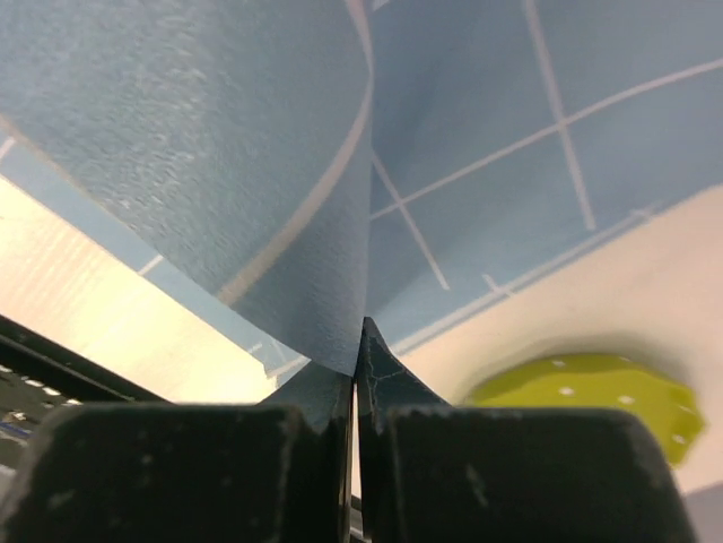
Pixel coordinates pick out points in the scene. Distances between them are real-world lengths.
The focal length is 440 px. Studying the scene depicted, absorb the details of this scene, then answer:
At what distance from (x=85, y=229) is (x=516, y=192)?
0.222 metres

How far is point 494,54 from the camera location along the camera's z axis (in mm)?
181

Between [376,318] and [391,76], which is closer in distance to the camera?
[391,76]

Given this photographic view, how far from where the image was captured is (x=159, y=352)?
0.935 ft

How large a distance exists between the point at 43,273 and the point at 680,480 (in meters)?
0.531

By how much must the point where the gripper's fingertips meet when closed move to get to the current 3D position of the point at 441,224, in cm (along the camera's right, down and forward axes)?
(4.3, -4.2, 8.0)

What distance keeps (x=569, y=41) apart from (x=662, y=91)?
0.051m

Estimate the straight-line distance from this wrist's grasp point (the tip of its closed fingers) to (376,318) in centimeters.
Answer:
12.0

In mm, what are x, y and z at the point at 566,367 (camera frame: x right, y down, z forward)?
(130, 60, 278)

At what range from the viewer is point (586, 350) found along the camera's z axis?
0.291 meters

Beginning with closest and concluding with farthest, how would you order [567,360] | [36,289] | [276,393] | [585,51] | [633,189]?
[276,393] → [585,51] → [633,189] → [36,289] → [567,360]

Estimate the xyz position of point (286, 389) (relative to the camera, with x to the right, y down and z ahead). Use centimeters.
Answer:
(-1.5, 2.3, 8.6)

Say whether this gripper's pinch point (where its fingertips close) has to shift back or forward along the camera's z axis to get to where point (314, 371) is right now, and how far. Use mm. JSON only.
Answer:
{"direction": "back", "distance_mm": 53}

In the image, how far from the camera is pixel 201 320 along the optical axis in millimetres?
268

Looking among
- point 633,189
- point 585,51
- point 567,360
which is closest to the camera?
point 585,51

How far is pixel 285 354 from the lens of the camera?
285 mm

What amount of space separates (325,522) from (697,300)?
29.3cm

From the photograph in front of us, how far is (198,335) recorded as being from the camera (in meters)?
0.276

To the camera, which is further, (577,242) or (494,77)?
(577,242)

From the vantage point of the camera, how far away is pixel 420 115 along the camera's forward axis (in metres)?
0.196

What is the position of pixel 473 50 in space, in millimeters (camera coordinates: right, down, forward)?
(46, -91, 180)

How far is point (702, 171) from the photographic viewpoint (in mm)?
214

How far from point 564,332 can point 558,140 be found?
0.131m

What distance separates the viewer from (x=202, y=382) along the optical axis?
304 millimetres

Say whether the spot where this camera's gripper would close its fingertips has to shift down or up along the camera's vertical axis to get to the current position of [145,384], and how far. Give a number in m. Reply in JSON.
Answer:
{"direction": "down", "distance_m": 0.060}

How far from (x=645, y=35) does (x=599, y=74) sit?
0.020 metres

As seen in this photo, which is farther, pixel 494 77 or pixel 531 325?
pixel 531 325
